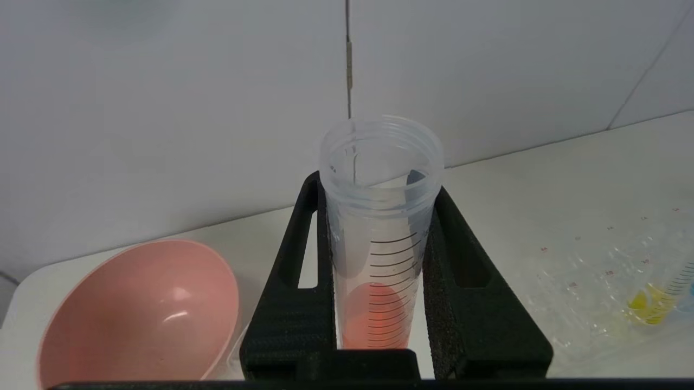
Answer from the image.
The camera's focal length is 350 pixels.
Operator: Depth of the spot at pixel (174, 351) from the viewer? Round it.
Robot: Around 33 cm.
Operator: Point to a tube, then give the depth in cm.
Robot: (379, 260), 11 cm
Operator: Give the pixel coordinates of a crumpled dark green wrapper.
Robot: I don't see the crumpled dark green wrapper anywhere in the frame.
